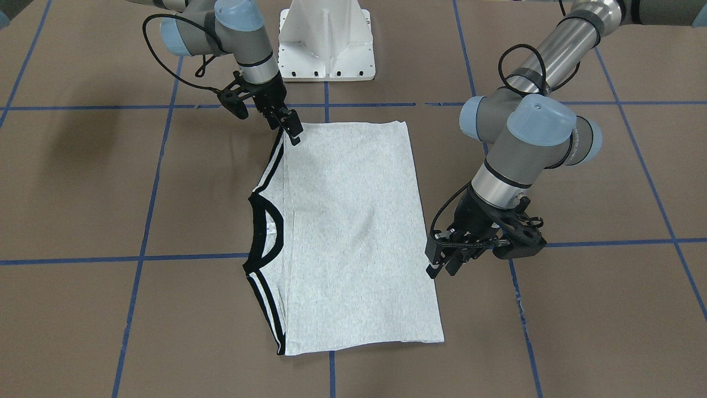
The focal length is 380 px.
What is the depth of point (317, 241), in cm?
83.6
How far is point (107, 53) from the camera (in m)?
1.04
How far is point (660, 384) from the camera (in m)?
0.75
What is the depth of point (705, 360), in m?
0.78
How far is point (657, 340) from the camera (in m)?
0.78
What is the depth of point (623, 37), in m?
1.16
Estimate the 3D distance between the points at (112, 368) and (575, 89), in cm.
129.2
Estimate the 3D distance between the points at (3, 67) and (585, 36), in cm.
138.1
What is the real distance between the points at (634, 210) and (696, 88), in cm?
48.6
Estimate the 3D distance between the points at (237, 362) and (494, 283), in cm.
54.9
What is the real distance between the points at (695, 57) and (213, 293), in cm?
148.3
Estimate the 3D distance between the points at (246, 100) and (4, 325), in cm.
64.5
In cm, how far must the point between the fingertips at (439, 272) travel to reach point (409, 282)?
13.1
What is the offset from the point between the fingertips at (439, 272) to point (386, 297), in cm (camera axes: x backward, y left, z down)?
-9.5, 8.7, 6.8
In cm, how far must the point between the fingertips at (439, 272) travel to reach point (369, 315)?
17.5
